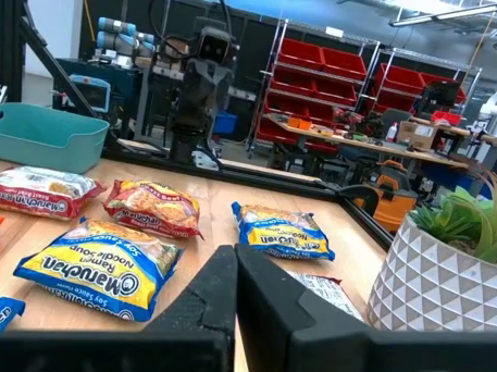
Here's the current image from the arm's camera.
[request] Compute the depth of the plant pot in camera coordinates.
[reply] 31.9 centimeters
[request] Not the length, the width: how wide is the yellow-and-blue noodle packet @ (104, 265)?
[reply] 12.1 centimeters
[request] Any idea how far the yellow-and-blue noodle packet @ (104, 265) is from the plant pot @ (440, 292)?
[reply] 31.2 centimeters
